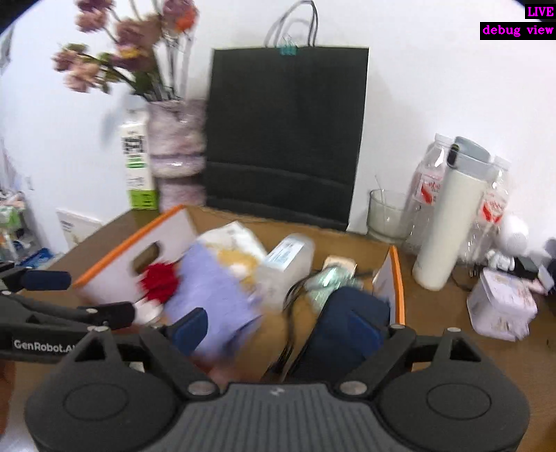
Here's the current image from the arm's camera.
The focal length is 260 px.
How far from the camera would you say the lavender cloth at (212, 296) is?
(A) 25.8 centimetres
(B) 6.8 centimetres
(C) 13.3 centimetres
(A)
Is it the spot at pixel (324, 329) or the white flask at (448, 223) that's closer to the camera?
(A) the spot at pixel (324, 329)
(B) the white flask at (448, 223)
(A)
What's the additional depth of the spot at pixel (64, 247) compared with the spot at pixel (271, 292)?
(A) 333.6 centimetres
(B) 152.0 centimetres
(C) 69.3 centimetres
(C)
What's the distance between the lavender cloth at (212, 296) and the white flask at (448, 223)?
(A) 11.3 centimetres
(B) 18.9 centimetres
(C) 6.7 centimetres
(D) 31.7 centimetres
(D)
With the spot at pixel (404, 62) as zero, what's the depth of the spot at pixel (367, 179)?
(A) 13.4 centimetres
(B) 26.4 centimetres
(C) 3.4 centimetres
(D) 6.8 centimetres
(A)
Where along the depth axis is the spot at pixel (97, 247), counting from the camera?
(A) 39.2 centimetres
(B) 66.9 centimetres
(A)
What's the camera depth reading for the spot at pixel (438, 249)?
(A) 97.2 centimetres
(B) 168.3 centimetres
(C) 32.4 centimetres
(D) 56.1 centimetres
(C)
